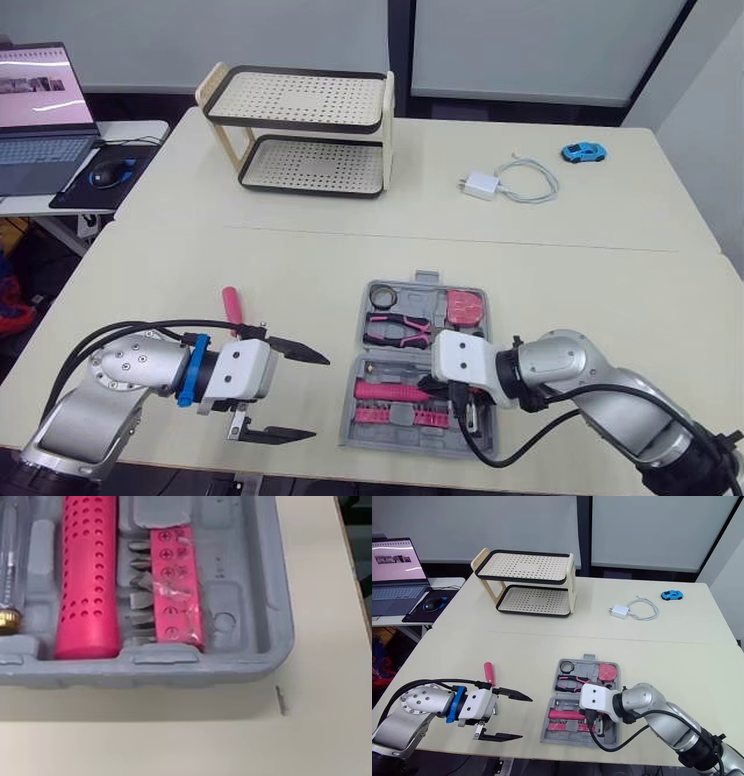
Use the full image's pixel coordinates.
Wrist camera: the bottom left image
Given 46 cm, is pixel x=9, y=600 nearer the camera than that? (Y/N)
Y
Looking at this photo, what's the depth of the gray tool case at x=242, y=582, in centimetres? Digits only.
20.9
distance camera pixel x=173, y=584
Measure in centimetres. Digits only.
19.2
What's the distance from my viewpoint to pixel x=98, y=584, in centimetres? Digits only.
19.1
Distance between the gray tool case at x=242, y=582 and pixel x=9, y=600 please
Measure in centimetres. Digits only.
8.5
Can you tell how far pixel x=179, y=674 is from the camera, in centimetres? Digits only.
17.8
